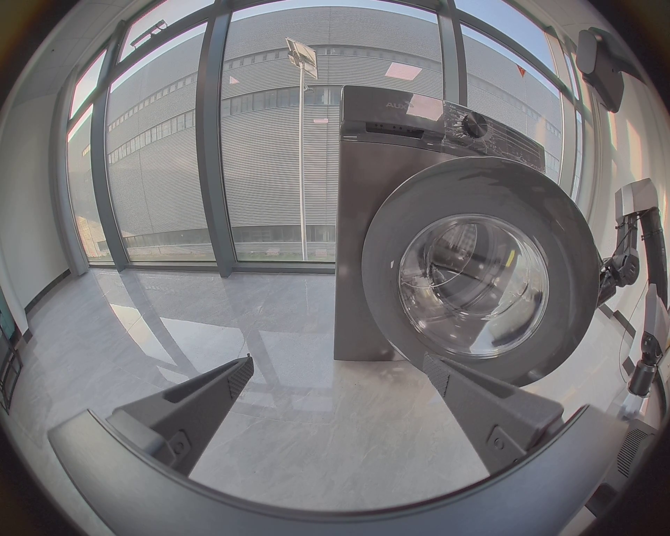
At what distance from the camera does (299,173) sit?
3.307 feet

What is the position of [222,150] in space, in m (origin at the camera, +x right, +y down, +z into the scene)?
(-0.708, -0.743, 0.915)

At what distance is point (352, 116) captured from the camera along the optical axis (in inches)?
11.14

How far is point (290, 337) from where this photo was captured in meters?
0.762

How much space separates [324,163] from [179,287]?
4.223 ft

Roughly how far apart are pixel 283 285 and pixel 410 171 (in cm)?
98.2

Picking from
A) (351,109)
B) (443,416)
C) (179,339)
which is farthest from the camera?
(179,339)

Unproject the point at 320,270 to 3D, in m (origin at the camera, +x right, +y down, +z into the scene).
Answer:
(-0.094, 0.024, 1.253)

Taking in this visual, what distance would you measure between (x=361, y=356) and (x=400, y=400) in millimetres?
212

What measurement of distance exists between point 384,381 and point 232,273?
3.957 ft

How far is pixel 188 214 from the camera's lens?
3.537 feet

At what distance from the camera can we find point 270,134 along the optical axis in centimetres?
88.7

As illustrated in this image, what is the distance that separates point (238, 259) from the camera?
129.6 cm

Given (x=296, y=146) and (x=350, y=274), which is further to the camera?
(x=296, y=146)

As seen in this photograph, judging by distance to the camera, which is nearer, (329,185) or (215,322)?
(215,322)

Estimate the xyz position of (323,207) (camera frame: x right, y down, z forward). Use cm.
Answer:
(-6.6, -37.7, 110.8)

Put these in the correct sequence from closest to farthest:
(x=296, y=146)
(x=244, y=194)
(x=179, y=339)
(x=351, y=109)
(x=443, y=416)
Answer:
(x=351, y=109), (x=443, y=416), (x=179, y=339), (x=296, y=146), (x=244, y=194)

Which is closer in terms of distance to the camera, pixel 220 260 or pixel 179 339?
pixel 179 339

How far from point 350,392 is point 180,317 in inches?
37.72

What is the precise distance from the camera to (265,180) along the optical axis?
102.3 cm

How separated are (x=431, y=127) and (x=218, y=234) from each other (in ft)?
4.041

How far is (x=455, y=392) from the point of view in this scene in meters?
0.062

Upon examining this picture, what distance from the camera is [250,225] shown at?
45.85 inches
